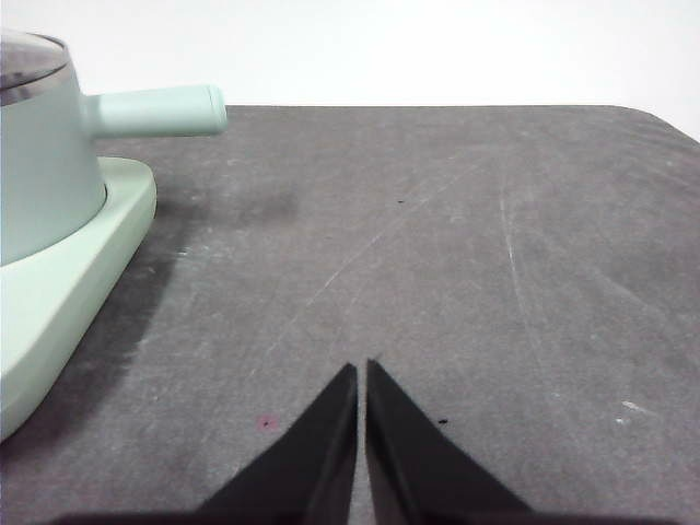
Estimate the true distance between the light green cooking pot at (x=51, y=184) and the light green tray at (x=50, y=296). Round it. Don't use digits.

three inches

